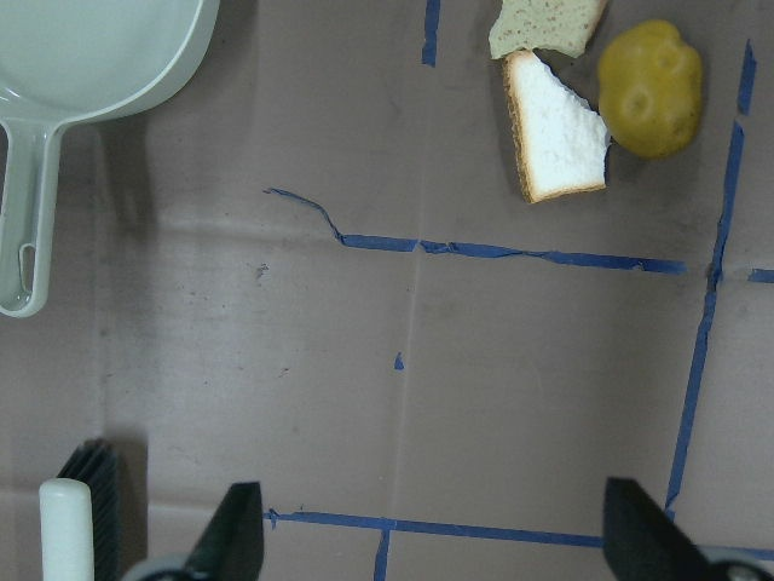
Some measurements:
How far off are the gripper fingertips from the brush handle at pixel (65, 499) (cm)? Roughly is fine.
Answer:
roughly 38 centimeters
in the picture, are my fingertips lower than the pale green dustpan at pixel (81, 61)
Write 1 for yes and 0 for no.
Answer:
1.
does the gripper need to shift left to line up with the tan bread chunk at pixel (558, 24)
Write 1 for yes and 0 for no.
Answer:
0
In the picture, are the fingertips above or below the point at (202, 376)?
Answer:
The fingertips appear below the point at (202, 376) in the picture.
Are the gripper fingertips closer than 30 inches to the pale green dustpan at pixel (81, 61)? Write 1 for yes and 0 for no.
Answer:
1
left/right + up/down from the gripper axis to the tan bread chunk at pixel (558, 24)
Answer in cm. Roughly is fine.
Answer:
It's 11 centimeters to the right and 22 centimeters up in the gripper's frame.
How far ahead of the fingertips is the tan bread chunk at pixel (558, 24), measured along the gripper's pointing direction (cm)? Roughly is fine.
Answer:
27 centimeters along the approach axis.
